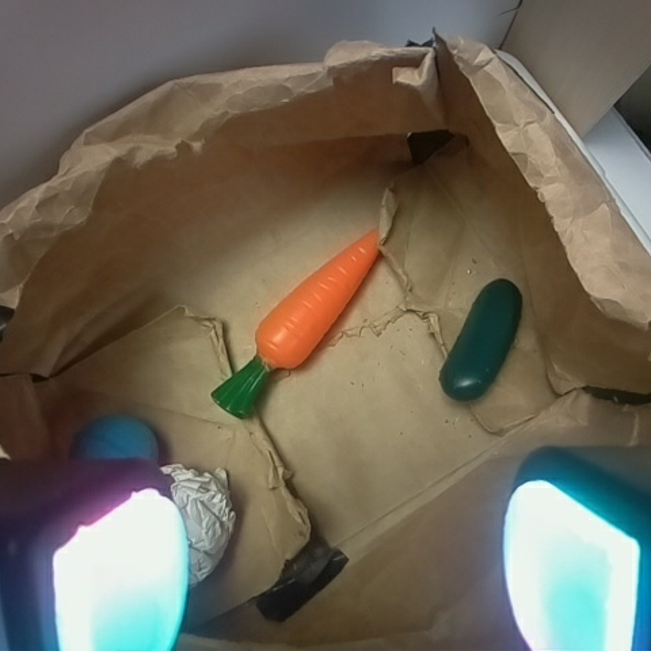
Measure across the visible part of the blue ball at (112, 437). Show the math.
Actual size ≈ 3.5 cm
Edge pixels: (77, 436), (157, 439)
Size in pixels = √((157 − 77)² + (439 − 436)²) = 80 px
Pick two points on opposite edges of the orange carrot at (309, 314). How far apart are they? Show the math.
Actual size ≈ 11.0 cm
Edge pixels: (219, 405), (378, 247)
Size in pixels = √((378 − 219)² + (405 − 247)²) = 224 px
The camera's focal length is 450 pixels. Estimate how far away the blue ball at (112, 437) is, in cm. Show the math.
Distance from the camera = focal length × actual size ÷ size in pixels = 450 × 3.5 ÷ 80 = 19.7 cm
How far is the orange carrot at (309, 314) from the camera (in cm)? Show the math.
Distance from the camera = focal length × actual size ÷ size in pixels = 450 × 11.0 ÷ 224 = 22.1 cm
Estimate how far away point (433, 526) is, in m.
0.203
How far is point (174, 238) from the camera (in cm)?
22.0
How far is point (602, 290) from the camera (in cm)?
12.7
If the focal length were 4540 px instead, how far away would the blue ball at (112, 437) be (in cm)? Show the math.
Distance from the camera = focal length × actual size ÷ size in pixels = 4540 × 3.5 ÷ 80 = 198.6 cm
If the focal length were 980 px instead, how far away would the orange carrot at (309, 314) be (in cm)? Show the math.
Distance from the camera = focal length × actual size ÷ size in pixels = 980 × 11.0 ÷ 224 = 48.1 cm
